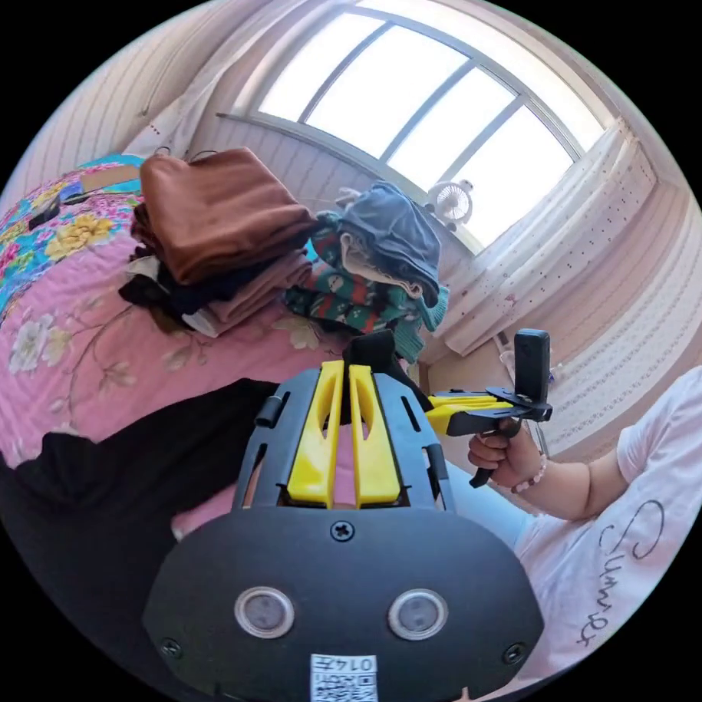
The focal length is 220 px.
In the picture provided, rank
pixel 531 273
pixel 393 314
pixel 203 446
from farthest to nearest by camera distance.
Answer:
pixel 531 273 > pixel 393 314 > pixel 203 446

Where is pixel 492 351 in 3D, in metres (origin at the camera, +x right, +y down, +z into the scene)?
(0.955, -0.004, 1.282)

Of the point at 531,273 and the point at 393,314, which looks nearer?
the point at 393,314

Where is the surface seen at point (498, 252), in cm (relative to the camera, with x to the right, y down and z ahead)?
(88.0, -59.9, 104.8)

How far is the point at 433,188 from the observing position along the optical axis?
100.0 cm

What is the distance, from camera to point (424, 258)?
0.41 metres

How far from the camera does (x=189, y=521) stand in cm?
15.9

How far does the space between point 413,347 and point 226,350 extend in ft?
1.20

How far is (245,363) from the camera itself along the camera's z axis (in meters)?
0.34

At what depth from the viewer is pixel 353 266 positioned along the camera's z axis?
0.36 m

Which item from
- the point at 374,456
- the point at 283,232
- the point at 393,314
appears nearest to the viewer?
the point at 374,456

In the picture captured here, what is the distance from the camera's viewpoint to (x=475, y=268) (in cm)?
115.1

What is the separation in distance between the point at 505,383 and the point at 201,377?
56.06 inches

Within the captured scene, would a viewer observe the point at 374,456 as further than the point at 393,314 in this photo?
No

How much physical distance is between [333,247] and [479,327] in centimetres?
126.6

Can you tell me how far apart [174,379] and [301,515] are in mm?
322

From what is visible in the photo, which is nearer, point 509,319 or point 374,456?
point 374,456

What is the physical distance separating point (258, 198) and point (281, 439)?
1.273 feet

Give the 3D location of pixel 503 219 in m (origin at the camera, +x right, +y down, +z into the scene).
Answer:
(0.916, -0.809, 0.972)

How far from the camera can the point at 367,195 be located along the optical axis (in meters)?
0.37

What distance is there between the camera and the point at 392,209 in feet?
1.25

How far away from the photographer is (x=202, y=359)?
29.7 cm

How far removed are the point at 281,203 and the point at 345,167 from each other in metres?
1.03
